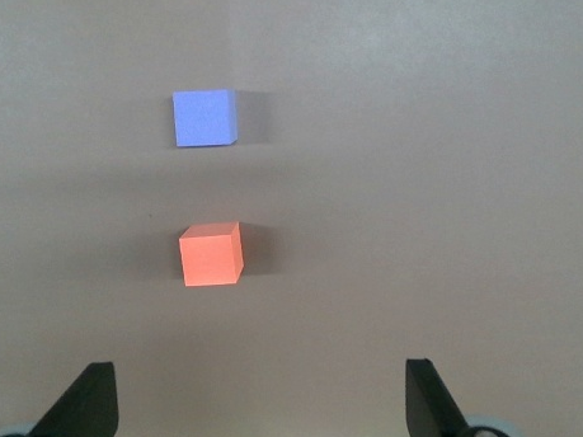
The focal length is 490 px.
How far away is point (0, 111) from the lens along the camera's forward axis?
60.5 cm

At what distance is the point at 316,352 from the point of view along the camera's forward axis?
26.52 inches

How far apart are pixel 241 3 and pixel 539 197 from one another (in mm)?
429

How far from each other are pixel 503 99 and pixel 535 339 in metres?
0.32

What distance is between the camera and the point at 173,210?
62.9 centimetres

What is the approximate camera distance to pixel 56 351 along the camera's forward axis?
2.272ft

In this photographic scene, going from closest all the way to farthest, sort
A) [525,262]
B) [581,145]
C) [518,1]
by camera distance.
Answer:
[518,1] → [581,145] → [525,262]

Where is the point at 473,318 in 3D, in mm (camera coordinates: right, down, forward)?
(238, 130, 649)

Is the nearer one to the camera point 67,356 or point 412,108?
point 412,108

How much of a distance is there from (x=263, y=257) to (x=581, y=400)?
0.47 metres

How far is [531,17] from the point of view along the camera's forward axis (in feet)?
1.79

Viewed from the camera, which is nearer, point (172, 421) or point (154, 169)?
point (154, 169)

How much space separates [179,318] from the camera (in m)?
0.67

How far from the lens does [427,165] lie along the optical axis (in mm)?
598

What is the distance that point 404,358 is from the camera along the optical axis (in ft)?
2.19

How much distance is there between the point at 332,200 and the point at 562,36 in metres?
0.33

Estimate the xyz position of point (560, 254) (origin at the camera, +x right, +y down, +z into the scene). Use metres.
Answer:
(0.340, 0.046, 0.620)

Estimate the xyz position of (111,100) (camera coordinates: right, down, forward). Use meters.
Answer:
(-0.221, -0.144, 0.595)

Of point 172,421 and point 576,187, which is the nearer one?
point 576,187

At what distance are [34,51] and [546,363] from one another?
30.18 inches

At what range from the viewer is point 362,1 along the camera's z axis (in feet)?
1.80

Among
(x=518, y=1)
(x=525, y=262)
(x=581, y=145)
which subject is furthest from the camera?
(x=525, y=262)

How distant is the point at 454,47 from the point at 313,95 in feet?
0.57
